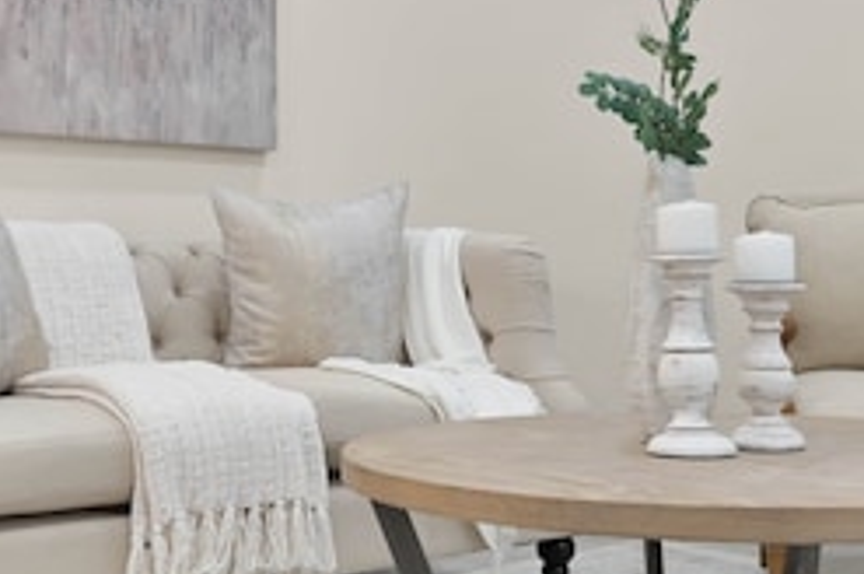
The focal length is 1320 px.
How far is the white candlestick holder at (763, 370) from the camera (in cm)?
165.1
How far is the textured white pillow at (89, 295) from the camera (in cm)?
271.9
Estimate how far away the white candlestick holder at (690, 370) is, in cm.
161.8
